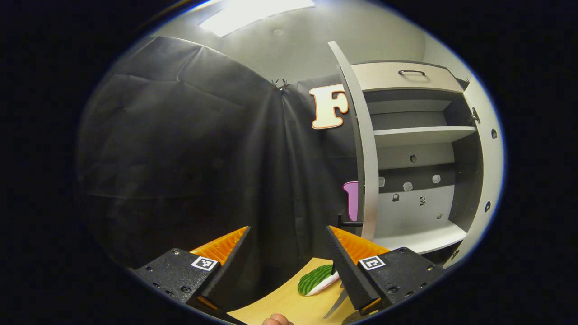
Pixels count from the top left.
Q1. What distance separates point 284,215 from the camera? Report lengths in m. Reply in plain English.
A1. Seen from the camera, point 284,215 lies at a depth of 0.699 m.

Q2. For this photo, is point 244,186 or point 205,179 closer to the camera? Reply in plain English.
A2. Between point 244,186 and point 205,179, the one that comes first in depth is point 205,179.

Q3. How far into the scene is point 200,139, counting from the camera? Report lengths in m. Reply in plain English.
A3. Point 200,139 has a depth from the camera of 0.349 m.

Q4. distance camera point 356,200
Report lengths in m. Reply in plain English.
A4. Point 356,200 appears at a camera distance of 0.572 m.

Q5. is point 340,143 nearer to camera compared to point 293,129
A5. Yes

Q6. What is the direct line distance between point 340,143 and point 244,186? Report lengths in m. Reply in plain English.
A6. The vector from point 340,143 to point 244,186 has a length of 0.465 m.

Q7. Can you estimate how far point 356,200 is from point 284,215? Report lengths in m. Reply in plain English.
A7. The straight-line distance between point 284,215 and point 356,200 is 0.364 m.

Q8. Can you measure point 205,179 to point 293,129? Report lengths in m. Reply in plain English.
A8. Going straight from point 205,179 to point 293,129 covers 0.552 m.

